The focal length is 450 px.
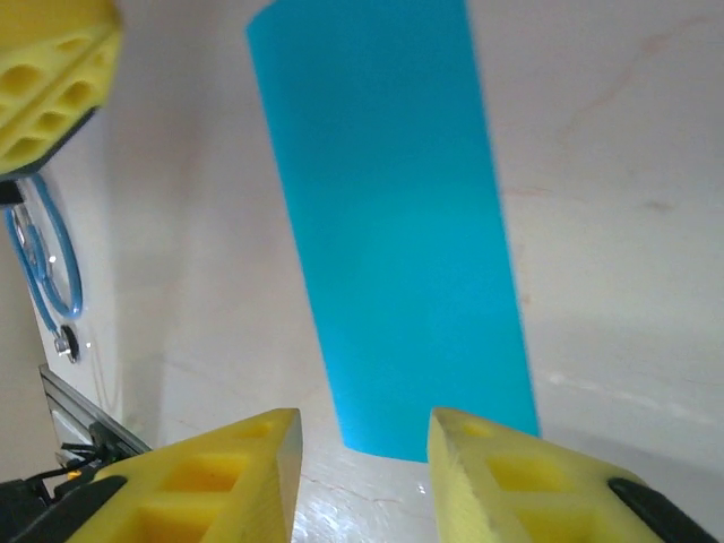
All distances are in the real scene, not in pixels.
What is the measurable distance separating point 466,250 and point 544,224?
2.8cm

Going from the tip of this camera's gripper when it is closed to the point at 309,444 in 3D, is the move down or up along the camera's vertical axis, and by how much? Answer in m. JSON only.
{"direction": "down", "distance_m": 0.061}

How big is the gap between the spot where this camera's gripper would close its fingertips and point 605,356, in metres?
0.082

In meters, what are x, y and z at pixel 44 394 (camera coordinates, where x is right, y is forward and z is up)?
(-0.476, 0.664, -0.185)

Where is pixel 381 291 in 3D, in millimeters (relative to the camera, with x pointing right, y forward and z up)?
(9, 183, -8)

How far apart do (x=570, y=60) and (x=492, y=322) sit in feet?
0.273

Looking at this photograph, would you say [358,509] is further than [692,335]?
Yes

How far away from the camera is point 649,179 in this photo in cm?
11.4

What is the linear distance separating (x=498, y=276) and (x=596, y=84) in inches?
2.46

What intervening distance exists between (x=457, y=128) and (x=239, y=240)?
14.1 cm

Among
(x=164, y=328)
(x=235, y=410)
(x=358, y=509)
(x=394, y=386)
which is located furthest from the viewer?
(x=164, y=328)

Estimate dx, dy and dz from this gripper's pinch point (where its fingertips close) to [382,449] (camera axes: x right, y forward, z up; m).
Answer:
(0.009, 0.111, -0.049)

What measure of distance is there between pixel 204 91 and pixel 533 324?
0.655 feet

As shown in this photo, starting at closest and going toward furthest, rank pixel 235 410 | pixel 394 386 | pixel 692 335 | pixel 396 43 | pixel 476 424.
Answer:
pixel 476 424
pixel 692 335
pixel 396 43
pixel 394 386
pixel 235 410

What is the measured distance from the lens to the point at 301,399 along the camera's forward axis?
0.238 meters

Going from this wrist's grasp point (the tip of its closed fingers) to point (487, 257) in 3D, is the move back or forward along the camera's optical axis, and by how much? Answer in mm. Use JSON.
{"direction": "forward", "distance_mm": 56}

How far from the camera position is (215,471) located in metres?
0.073

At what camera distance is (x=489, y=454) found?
0.071 m

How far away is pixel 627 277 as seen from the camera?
0.404ft

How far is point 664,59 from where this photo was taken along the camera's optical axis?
4.22 inches

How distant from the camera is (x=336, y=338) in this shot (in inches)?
8.20

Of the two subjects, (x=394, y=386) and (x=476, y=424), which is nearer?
(x=476, y=424)

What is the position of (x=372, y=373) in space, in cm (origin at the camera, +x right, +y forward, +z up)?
(0.6, 19.8, -4.5)

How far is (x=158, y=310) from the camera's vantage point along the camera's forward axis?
333 mm

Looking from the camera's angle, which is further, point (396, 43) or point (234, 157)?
point (234, 157)

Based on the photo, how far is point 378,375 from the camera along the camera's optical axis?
19.5 cm

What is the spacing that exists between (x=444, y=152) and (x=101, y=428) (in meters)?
0.520
